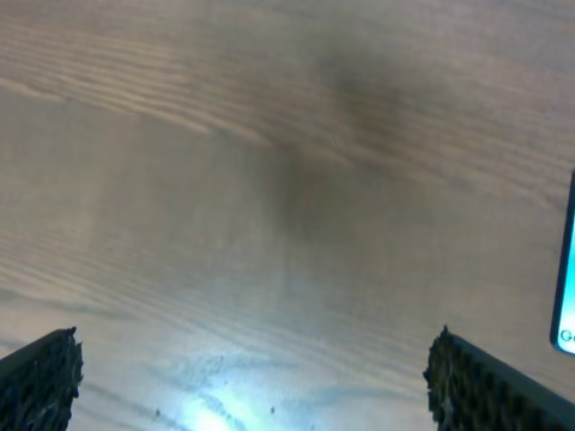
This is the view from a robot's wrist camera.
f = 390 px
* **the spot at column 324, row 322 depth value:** 331 mm
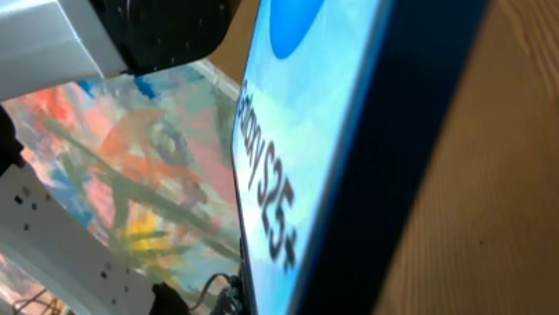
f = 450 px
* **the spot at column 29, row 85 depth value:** 241 mm
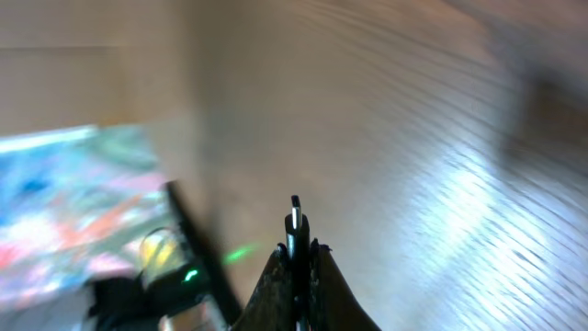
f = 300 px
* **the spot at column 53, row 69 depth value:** 677 mm
